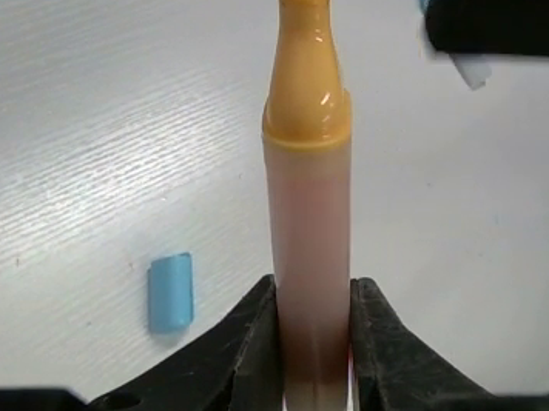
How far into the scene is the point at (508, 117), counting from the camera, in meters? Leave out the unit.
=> 0.50
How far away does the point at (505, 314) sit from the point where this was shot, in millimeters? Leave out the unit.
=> 432
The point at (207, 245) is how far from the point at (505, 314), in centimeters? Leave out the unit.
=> 23
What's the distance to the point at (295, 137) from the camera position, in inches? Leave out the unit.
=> 4
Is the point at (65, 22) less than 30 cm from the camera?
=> No
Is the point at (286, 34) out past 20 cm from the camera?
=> No
